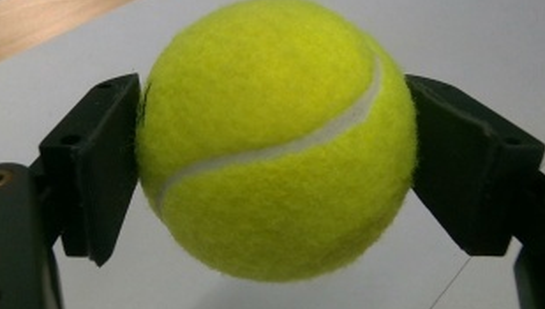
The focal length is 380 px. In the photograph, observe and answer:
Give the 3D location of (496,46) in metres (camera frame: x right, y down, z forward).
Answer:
(0.181, -0.088, 0.318)

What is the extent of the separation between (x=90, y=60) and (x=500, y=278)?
11.56 inches

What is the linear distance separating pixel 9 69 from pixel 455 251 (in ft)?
1.029

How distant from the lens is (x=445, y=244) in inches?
8.88

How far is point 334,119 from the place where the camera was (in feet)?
0.204

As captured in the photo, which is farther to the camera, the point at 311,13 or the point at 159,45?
the point at 159,45

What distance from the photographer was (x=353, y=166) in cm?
6.5

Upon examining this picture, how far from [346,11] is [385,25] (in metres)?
0.034

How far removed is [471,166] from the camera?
0.083 metres

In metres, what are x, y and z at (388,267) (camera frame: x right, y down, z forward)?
(0.062, 0.061, 0.214)

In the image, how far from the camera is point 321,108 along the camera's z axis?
61mm

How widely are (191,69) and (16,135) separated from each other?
0.222m

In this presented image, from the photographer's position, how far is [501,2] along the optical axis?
35.2 cm

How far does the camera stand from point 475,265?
0.726 ft

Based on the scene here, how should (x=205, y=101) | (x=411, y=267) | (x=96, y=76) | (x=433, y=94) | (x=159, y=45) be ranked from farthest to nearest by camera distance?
1. (x=159, y=45)
2. (x=96, y=76)
3. (x=411, y=267)
4. (x=433, y=94)
5. (x=205, y=101)

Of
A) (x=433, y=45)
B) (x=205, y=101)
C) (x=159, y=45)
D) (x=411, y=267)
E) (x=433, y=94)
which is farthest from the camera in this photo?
(x=433, y=45)

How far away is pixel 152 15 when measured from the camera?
0.301m

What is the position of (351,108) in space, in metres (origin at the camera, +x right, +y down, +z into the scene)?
(0.013, -0.008, 0.064)

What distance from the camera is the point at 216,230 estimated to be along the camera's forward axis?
68mm

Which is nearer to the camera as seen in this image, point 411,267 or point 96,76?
point 411,267

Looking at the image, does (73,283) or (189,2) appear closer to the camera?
(73,283)

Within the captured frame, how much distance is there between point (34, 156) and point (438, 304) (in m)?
0.244

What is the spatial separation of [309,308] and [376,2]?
25.9 centimetres
